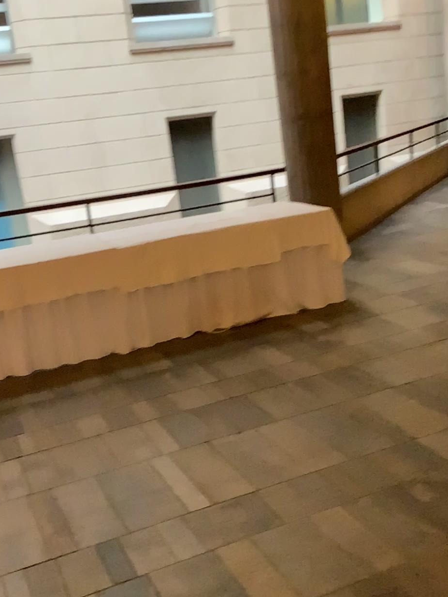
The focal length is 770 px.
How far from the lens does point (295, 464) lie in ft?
11.2

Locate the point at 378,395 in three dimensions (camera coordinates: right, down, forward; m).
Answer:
(0.81, 0.51, 4.03)

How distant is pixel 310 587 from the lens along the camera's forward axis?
2533mm

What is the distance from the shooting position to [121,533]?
9.89ft

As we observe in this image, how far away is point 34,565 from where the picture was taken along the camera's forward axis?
2.87 m

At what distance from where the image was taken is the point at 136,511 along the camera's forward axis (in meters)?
3.17

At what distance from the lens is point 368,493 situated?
306 centimetres

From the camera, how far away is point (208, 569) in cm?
271

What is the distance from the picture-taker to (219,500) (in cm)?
317

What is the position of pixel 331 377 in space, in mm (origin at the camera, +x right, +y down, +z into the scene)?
(612, 449, 4382)

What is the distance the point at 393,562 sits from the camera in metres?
2.60
